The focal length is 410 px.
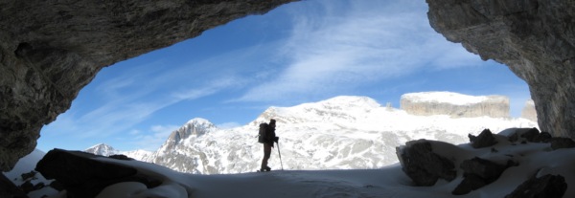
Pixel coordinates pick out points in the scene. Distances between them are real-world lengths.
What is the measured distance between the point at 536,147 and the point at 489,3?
619 cm

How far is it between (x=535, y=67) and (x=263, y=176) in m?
14.1

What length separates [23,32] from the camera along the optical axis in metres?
14.7

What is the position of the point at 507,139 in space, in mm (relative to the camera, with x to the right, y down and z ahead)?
(7931, 1451, 14617)

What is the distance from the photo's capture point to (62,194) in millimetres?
11594

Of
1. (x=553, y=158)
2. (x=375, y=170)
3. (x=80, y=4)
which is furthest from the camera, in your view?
(x=375, y=170)

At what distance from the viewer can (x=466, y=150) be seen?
14.1 meters

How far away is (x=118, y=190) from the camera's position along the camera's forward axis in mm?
10227

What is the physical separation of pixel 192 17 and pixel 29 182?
354 inches

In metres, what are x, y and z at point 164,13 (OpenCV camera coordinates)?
(-4.85, -3.36, 15.97)

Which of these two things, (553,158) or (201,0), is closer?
(553,158)

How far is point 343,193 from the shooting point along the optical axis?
11750 mm

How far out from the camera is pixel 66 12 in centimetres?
1413

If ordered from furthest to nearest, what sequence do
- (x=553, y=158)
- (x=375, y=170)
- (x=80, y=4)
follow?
(x=375, y=170)
(x=80, y=4)
(x=553, y=158)

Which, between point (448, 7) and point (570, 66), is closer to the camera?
point (570, 66)

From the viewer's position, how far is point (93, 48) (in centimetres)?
1778

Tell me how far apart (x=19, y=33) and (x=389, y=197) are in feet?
45.7

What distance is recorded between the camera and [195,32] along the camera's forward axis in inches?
733

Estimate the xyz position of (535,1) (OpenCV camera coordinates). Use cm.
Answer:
(863, -341, 1412)

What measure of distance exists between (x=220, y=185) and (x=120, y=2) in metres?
7.26

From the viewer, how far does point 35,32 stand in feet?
49.3

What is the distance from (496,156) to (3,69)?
1700cm

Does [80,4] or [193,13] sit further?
[193,13]
